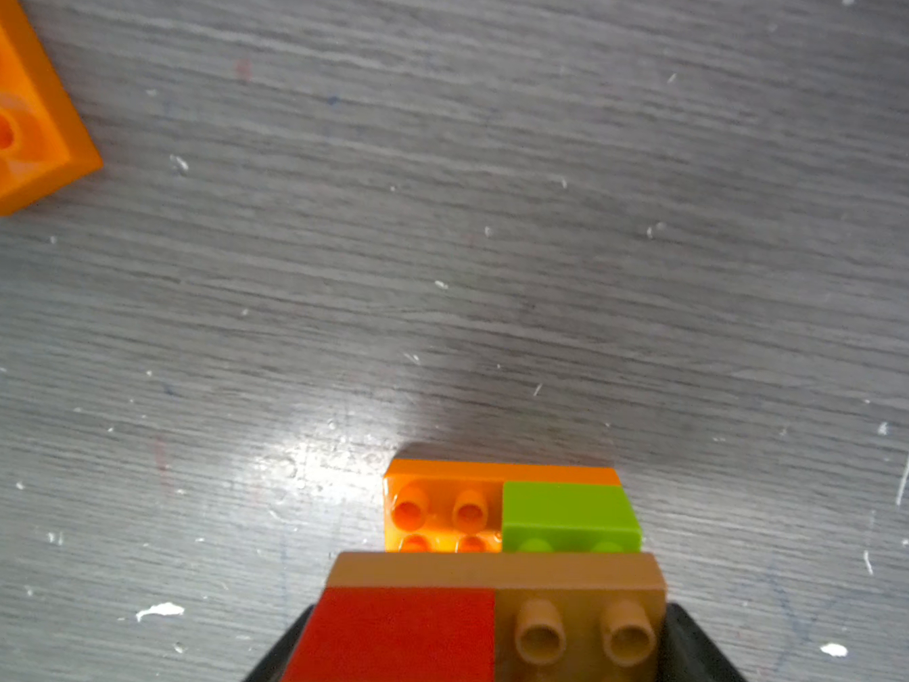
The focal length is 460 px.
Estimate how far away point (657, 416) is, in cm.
12.2
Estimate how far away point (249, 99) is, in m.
0.107
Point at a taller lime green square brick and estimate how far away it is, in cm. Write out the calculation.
Position in the image: (558, 517)
Opposite edges: (502, 516), (636, 517)
Span in pixels = sqrt((636 - 502)^2 + (517 - 516)^2) = 134 px
Real span ≈ 2.9 cm
Distance from the camera = focal length * real span / span in pixels = 460 * 2.9 / 134 = 10.0 cm
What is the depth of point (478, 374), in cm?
12.1
